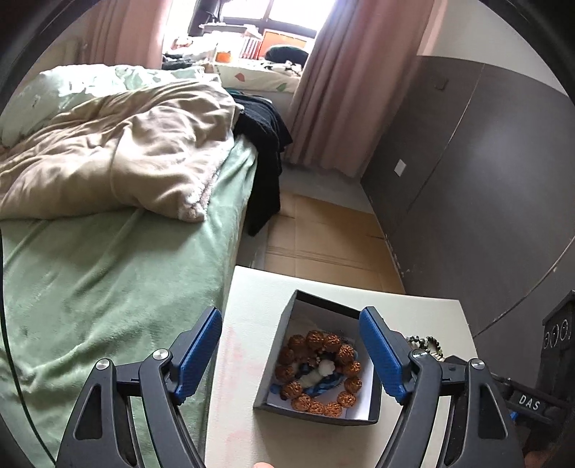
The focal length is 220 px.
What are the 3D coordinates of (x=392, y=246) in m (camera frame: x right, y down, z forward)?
(0.577, -0.022, 1.147)

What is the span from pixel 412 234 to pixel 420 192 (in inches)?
8.83

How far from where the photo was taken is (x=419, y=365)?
0.209 ft

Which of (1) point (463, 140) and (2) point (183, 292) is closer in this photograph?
(2) point (183, 292)

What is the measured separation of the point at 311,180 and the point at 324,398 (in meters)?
1.417

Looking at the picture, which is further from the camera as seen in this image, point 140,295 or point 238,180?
point 238,180

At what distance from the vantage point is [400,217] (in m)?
1.110

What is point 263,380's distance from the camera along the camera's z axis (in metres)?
0.179

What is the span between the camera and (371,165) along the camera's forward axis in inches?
58.53

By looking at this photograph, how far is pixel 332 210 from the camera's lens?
126.2 cm

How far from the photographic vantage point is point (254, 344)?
0.719 feet

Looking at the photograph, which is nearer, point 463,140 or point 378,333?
point 378,333

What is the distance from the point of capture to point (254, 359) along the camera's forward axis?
0.208 meters

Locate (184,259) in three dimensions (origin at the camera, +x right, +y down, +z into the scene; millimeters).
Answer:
(-138, 11, 268)

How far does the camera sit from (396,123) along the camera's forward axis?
1179 mm

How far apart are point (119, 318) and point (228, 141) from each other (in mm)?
485

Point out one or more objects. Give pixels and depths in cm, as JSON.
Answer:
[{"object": "white table", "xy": [244, 360], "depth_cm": 20.4}, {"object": "open dark box", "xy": [372, 396], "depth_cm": 16.3}]

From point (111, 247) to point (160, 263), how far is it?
81 mm
